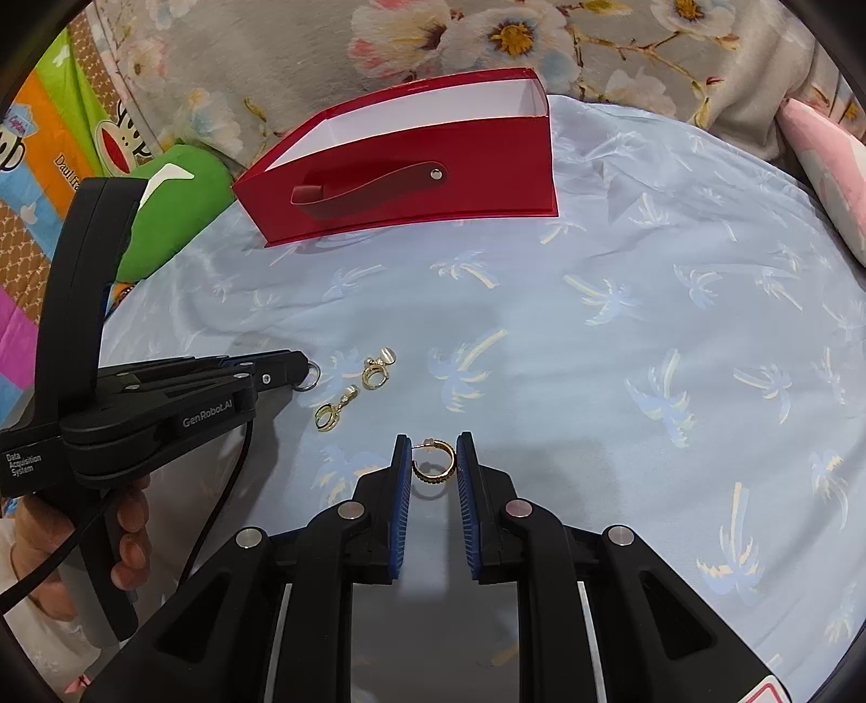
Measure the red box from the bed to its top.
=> 10.6cm
